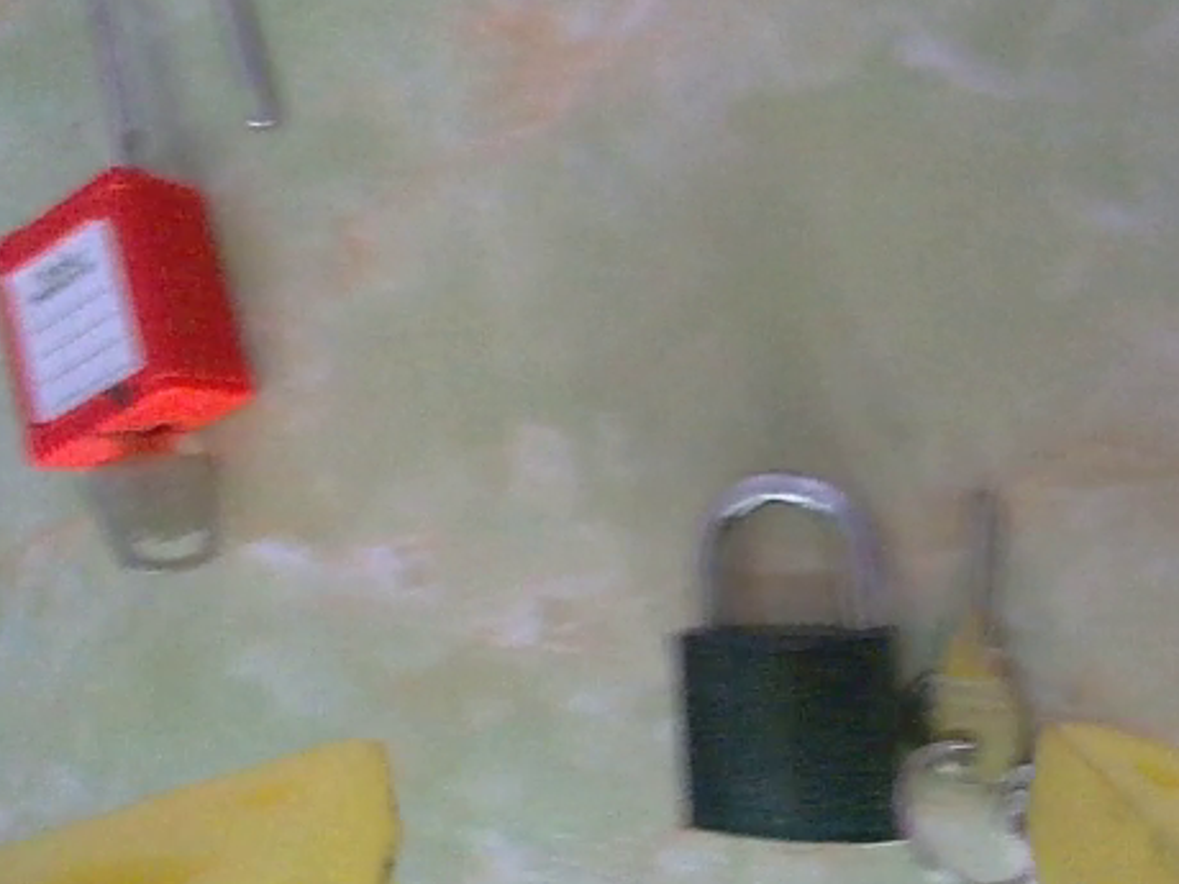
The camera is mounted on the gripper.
In standard pixel coordinates, does the red padlock at (126, 352) have a smaller x-coordinate than the small black padlock at (793, 708)?
(A) yes
(B) no
Answer:
(A) yes
Which way would a fan aimed from the small black padlock at (793, 708) at the red padlock at (126, 352) push the air, right or left as seen by the camera?
(A) left
(B) right
Answer:
(A) left
If pixels are streamed from the bottom row upward, does the small black padlock at (793, 708) arrive before the red padlock at (126, 352)?
(A) yes
(B) no
Answer:
(A) yes
